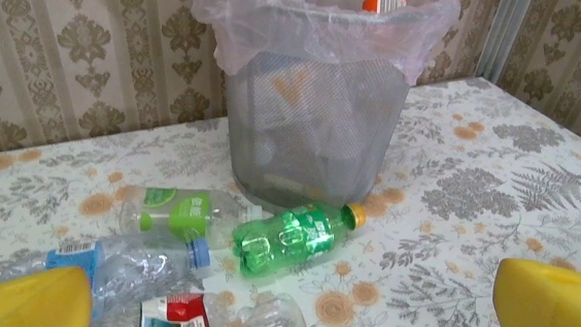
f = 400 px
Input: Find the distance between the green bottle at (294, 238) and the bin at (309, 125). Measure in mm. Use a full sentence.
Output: A straight line from the green bottle at (294, 238) to the bin at (309, 125) would be 124 mm long.
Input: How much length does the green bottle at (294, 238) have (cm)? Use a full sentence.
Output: Based on the photo, the length of the green bottle at (294, 238) is estimated at 16.0 cm.
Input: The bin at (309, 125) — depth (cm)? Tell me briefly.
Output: The depth of the bin at (309, 125) is 42.8 cm.
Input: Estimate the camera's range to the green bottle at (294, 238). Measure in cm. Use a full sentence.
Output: The green bottle at (294, 238) is at a depth of 43.6 cm.
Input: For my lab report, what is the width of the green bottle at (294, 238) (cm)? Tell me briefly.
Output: The green bottle at (294, 238) is approximately 5.6 cm in width.
